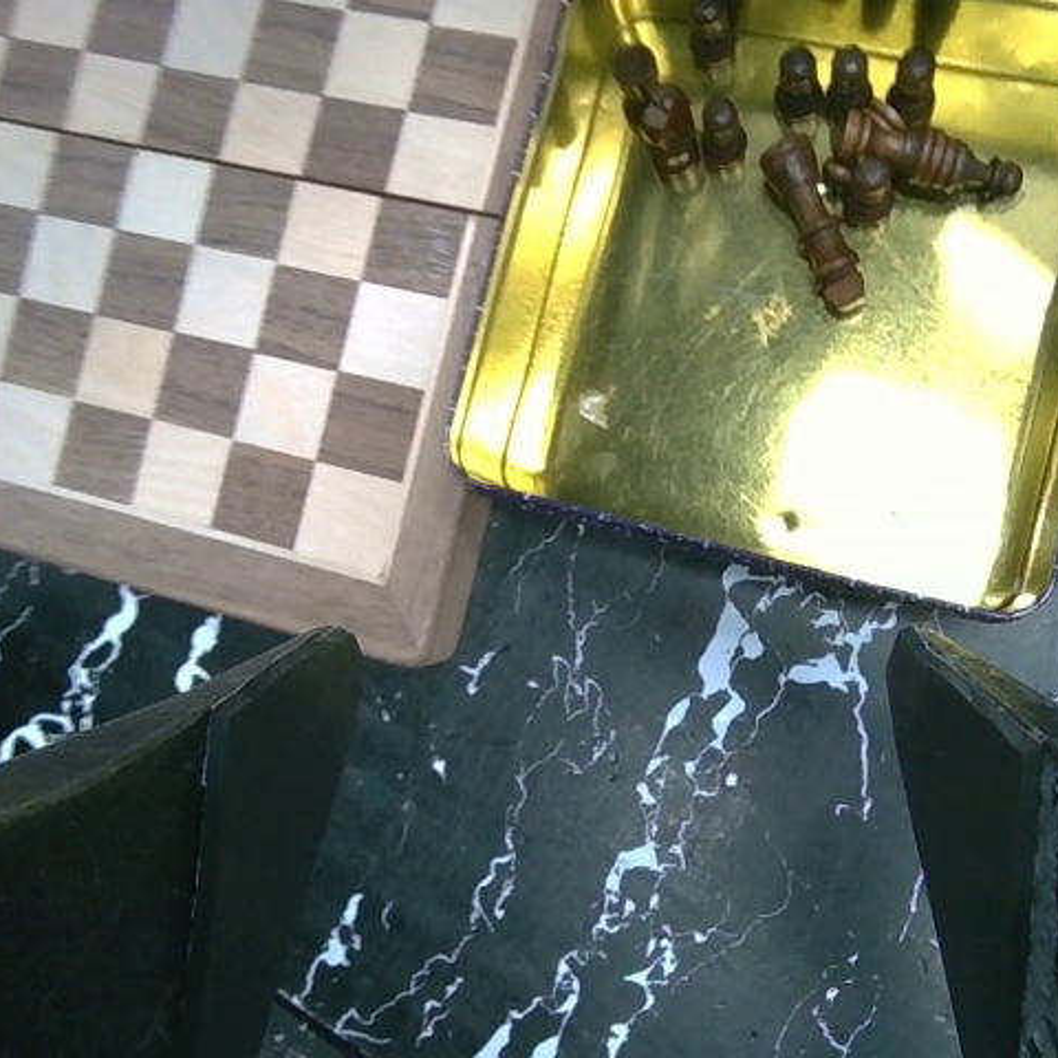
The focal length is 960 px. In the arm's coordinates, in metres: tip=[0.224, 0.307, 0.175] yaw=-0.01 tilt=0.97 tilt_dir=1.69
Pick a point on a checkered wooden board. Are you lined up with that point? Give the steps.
Checkered wooden board: pixel (351, 93)
Where the gripper would land if it went straight down: (728, 634)
Offset right in the image ≈ -0.118 m
Offset up in the image ≈ 0.177 m
Image right, in the arm's axes = (cos(yaw), sin(yaw)) = (cos(-0.01), sin(-0.01)) = (1.000, -0.010)
Image up, in the arm's axes = (-sin(yaw), cos(yaw)) = (0.010, 1.000)
Move = offset right · image right + offset up · image up = -0.118 · (1.000, -0.010) + 0.177 · (0.010, 1.000) = (-0.116, 0.178) m
Target = tip + move = (0.224, 0.307) + (-0.116, 0.178) = (0.108, 0.485) m
Length of the move = √((-0.116)² + 0.178²) = 0.212 m
Lined up (within 0.02 m)? 0.212 ≥ 0.02, so no
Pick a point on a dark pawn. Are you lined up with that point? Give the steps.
Dark pawn: pixel (909, 98)
Where the gripper would land if it went straight down: (728, 634)
Offset right in the image ≈ 0.060 m
Offset up in the image ≈ 0.163 m
Image right, in the arm's axes = (cos(yaw), sin(yaw)) = (cos(-0.01), sin(-0.01)) = (1.000, -0.010)
Image up, in the arm's axes = (-sin(yaw), cos(yaw)) = (0.010, 1.000)
Move = offset right · image right + offset up · image up = 0.060 · (1.000, -0.010) + 0.163 · (0.010, 1.000) = (0.062, 0.162) m
Target = tip + move = (0.224, 0.307) + (0.062, 0.162) = (0.286, 0.469) m
Length of the move = √(0.062² + 0.162²) = 0.173 m
Lined up (within 0.02 m)? 0.173 ≥ 0.02, so no
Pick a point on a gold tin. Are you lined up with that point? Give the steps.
Gold tin: pixel (856, 446)
Where the gripper would land if it went straight down: (728, 634)
Offset right in the image ≈ 0.041 m
Offset up in the image ≈ 0.059 m
Image right, in the arm's axes = (cos(yaw), sin(yaw)) = (cos(-0.01), sin(-0.01)) = (1.000, -0.010)
Image up, in the arm's axes = (-sin(yaw), cos(yaw)) = (0.010, 1.000)
Move = offset right · image right + offset up · image up = 0.041 · (1.000, -0.010) + 0.059 · (0.010, 1.000) = (0.042, 0.059) m
Target = tip + move = (0.224, 0.307) + (0.042, 0.059) = (0.266, 0.366) m
Length of the move = √(0.042² + 0.059²) = 0.072 m
Lined up (within 0.02 m)? 0.072 ≥ 0.02, so no
